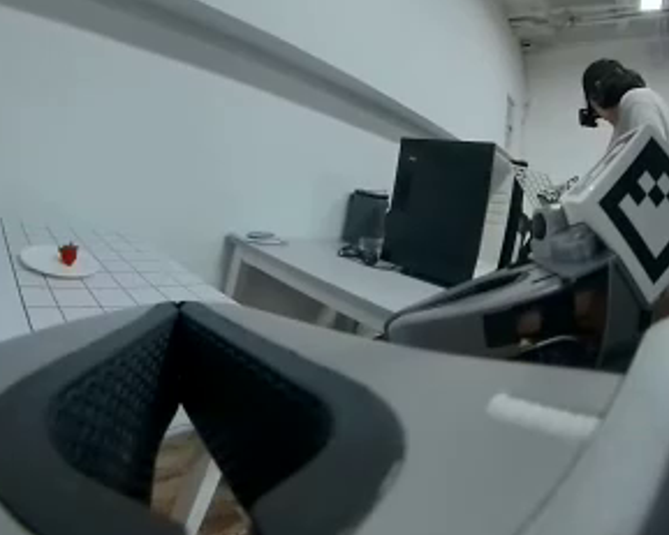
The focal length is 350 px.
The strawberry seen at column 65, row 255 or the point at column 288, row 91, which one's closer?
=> Pretty sure it's the strawberry seen at column 65, row 255.
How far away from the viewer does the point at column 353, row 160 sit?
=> Around 5.8 feet.
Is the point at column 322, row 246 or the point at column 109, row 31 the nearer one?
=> Pretty sure it's the point at column 109, row 31.
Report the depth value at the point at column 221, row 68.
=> It's roughly 3.3 feet from the lens.
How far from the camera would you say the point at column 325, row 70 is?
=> About 4.3 feet from the camera.
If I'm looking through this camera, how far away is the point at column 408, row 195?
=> Roughly 4.4 feet.
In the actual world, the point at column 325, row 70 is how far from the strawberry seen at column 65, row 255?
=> roughly 4.0 feet
